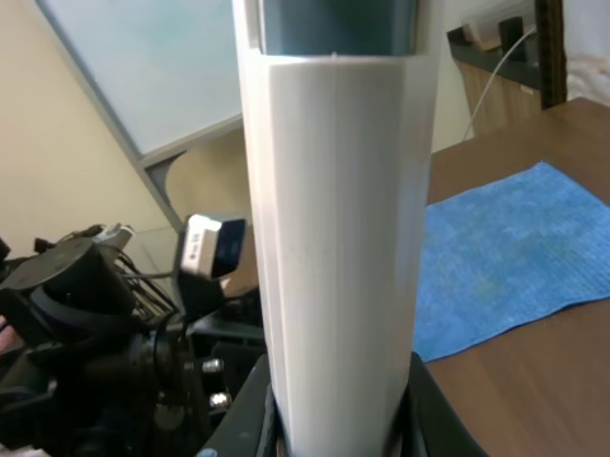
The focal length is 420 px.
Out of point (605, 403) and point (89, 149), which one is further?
point (89, 149)

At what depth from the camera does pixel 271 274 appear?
6.9cm

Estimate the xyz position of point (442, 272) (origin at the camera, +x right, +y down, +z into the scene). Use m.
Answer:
(0.184, 0.059, 0.543)

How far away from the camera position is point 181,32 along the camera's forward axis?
49.26 inches

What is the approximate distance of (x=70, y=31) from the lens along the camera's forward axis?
123.1cm

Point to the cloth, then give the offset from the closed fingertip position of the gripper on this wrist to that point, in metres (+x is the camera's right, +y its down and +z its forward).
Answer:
(530, 254), offset (0.276, -0.003, 0.405)

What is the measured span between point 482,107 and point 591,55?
0.725 metres

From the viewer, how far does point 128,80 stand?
1.311 meters

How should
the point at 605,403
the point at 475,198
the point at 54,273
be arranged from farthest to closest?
the point at 475,198
the point at 605,403
the point at 54,273

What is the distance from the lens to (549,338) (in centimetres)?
40.5

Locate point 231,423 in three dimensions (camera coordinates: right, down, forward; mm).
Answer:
(-12, 33, 72)

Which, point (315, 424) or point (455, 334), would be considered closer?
point (315, 424)

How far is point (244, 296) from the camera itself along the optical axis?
1.068ft

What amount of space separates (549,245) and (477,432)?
26.3 centimetres

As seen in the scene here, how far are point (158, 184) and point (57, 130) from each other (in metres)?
0.356

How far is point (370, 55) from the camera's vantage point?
0.051 meters

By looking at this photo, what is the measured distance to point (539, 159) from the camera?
668 mm

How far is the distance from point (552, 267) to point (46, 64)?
58.72 inches
